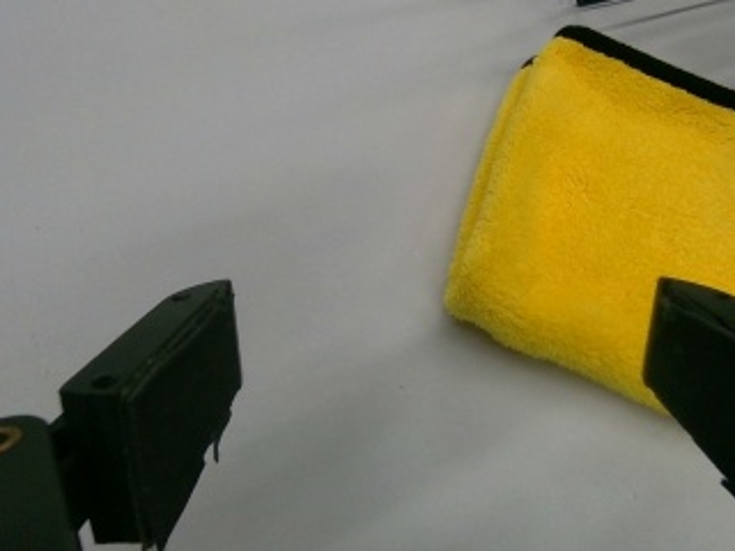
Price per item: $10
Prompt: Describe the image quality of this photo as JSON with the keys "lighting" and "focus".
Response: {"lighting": "dim and soft", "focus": "slightly soft"}

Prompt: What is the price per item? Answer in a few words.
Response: $10 per item

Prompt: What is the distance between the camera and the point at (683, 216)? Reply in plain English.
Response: The point at (683, 216) sits 19 centimetres from the camera.

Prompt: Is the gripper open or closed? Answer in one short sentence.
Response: The gripper is open.

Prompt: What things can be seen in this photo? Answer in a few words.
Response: Folded yellow towel, black gripper fingers, pale surface

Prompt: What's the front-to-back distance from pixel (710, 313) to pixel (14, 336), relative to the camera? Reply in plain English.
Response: The offset in depth of pixel (14, 336) relative to pixel (710, 313) is 7 centimetres.

